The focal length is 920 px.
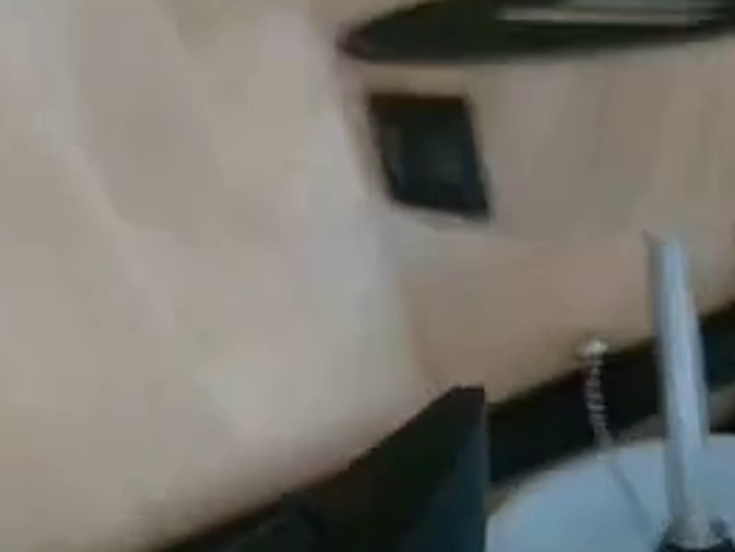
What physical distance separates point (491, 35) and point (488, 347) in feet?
0.552

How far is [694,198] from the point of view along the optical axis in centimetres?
14.5

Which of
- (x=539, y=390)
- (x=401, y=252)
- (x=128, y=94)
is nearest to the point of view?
(x=128, y=94)

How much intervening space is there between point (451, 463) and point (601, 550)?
214 mm

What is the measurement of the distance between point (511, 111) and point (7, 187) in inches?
7.09

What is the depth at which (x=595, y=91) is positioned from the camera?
0.463ft

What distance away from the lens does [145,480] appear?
0.334 metres

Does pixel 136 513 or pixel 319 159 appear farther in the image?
pixel 136 513

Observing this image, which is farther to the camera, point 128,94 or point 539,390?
point 539,390

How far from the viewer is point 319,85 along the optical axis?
0.889 ft

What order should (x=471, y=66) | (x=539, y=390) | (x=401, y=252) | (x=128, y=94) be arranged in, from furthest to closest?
1. (x=539, y=390)
2. (x=401, y=252)
3. (x=128, y=94)
4. (x=471, y=66)

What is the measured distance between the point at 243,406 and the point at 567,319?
0.114 metres

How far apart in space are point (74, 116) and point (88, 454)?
118 mm

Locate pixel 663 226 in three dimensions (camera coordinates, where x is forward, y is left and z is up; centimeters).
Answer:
(14.7, -5.0, 0.8)

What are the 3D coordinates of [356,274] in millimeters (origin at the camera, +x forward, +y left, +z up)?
(302, 2, 1)

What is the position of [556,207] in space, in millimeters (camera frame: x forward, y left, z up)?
(152, -32, 12)

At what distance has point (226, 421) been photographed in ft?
1.068

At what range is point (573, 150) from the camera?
0.146 m

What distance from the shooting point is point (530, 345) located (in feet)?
1.051

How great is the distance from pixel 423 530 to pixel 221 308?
0.231 m

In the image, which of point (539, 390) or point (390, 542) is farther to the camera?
point (539, 390)

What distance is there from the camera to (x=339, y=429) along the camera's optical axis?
33.2 cm

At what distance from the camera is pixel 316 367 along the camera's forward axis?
0.318 metres
